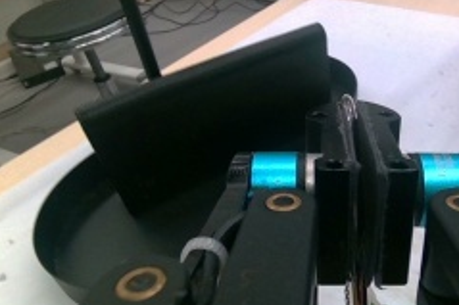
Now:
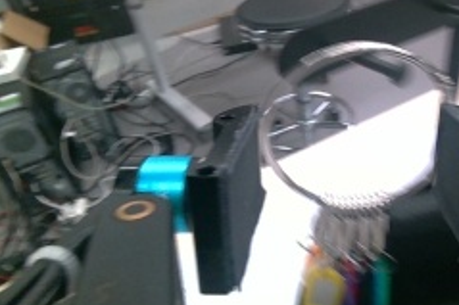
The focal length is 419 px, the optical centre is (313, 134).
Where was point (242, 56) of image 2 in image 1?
[48, 85]
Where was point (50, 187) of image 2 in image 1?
out of view
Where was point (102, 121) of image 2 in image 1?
out of view
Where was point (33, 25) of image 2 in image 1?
out of view
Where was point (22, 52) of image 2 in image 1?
out of view
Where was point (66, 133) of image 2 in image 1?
out of view
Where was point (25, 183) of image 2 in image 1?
out of view
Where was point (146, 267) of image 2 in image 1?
on the gripper
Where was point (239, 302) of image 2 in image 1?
out of view
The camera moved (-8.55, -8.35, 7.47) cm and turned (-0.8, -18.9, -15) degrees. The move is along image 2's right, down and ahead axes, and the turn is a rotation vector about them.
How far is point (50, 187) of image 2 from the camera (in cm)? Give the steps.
Match in image 1: out of view, so can't triangulate
Depth by eye ~ 128.4 cm
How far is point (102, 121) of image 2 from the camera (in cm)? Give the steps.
Match in image 1: out of view, so can't triangulate
Depth by eye ~ 145.7 cm
